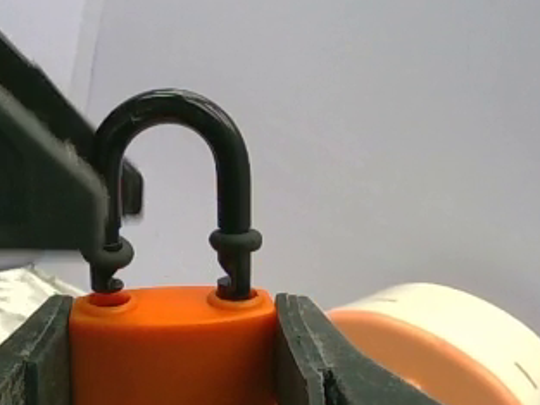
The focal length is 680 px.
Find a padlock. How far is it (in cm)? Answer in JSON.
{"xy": [175, 380], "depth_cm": 13.1}
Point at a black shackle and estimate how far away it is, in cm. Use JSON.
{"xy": [175, 107], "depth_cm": 12.9}
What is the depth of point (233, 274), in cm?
13.6
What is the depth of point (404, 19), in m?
0.67
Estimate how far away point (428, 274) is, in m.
0.68
